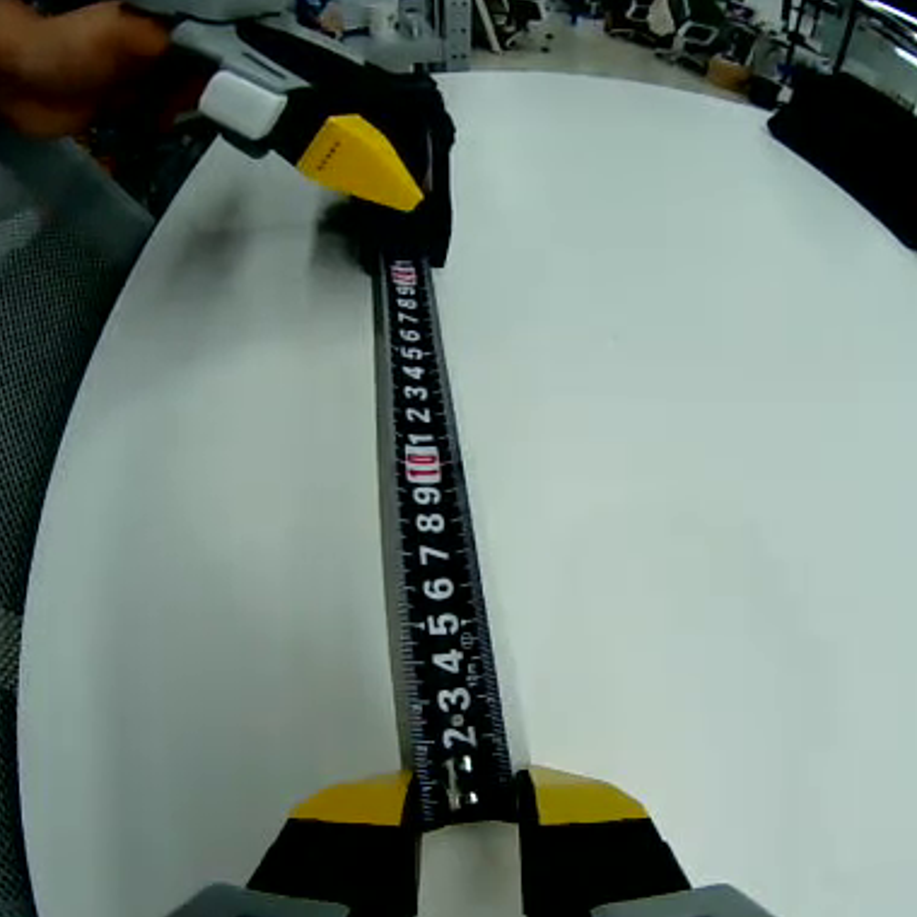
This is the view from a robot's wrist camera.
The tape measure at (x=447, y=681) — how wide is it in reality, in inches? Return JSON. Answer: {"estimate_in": 0.9}
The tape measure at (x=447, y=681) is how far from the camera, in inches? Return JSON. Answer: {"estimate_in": 4.9}
